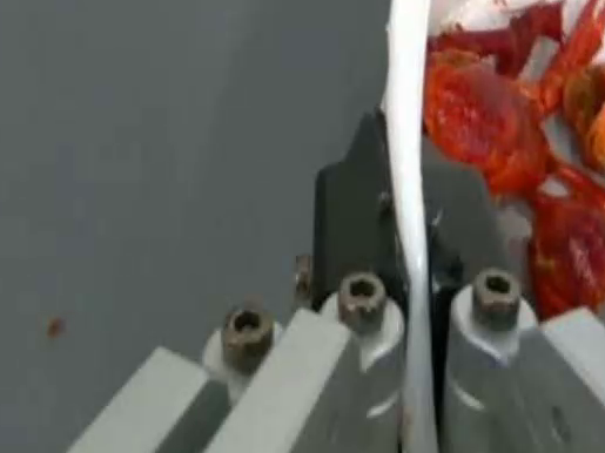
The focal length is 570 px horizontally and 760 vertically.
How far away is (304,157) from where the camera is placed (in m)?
0.195

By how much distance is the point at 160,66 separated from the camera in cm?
19.6

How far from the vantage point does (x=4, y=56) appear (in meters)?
0.191

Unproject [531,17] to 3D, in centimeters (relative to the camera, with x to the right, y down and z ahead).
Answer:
(8.3, -5.6, 19.5)

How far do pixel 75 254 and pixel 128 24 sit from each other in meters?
0.063

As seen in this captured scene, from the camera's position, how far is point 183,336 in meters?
0.179

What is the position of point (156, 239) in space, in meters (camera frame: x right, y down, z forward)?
(-0.046, 0.003, 0.184)

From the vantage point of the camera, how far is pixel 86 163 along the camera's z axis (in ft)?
0.612

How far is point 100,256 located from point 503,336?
0.427ft

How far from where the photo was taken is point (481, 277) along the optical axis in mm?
96

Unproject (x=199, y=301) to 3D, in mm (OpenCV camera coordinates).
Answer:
(-32, 17, 181)

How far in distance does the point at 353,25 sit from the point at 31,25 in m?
0.112

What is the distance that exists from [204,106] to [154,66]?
21 mm

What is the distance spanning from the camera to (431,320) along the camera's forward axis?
105 mm

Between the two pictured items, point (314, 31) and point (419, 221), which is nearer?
point (419, 221)

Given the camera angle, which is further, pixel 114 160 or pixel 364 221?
pixel 114 160

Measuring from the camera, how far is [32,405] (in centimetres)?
17.1

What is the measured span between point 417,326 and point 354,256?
0.015 meters

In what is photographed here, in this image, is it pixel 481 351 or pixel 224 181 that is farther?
pixel 224 181

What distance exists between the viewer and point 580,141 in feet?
0.623

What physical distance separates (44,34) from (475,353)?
16.7cm
